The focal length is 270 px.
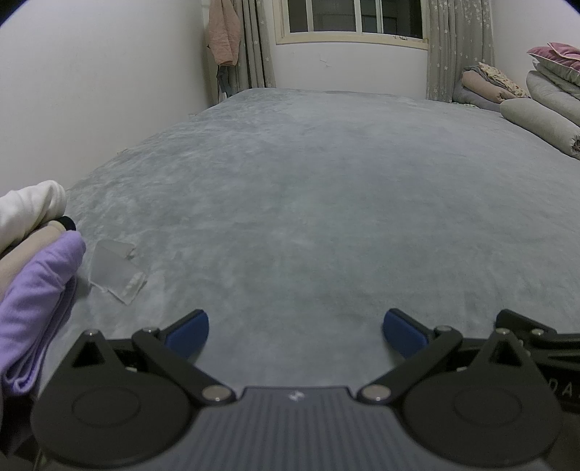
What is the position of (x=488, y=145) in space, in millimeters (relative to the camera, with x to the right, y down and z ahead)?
(429, -230, 462)

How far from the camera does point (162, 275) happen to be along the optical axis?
0.603ft

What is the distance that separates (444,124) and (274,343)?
0.754m

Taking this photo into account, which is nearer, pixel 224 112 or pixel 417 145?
pixel 417 145

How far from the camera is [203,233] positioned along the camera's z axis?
8.86 inches

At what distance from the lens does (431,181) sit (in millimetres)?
293

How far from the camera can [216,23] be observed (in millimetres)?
1527

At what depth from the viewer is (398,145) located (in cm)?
40.9

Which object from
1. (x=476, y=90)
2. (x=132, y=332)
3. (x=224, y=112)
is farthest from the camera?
(x=476, y=90)

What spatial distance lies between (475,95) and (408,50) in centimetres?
77.2

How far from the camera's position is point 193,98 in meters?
1.884

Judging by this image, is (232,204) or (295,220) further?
(232,204)

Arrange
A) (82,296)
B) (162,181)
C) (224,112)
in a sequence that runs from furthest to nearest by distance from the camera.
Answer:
1. (224,112)
2. (162,181)
3. (82,296)

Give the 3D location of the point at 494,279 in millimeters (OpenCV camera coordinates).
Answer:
(145, 23, 159)

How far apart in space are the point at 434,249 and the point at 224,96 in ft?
7.943

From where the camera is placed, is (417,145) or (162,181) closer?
(162,181)

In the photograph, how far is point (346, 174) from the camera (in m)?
0.310

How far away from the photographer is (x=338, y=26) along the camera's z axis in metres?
1.885

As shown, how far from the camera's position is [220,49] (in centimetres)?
162.8

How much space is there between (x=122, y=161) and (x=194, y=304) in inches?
17.02

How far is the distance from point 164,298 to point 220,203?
0.424 ft

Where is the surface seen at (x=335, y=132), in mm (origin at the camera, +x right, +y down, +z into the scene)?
(74, -224, 485)
